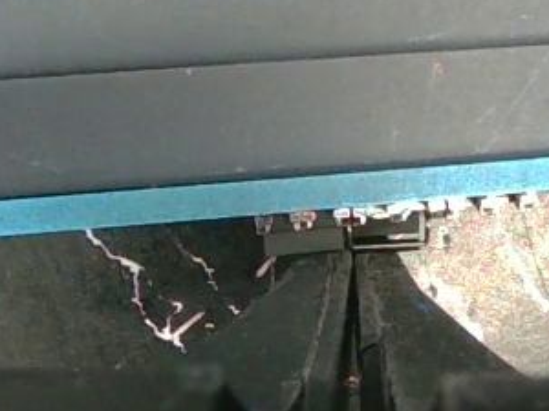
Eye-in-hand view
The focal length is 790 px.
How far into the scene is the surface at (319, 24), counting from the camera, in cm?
10.3 centimetres
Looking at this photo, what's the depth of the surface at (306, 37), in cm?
10.3 centimetres
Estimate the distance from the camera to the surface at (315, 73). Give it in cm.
10.3 centimetres
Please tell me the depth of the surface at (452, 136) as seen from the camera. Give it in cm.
10.5 centimetres
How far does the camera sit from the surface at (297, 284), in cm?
11.1 centimetres
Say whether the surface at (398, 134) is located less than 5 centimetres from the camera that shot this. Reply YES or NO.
NO
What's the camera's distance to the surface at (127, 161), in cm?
10.5 centimetres
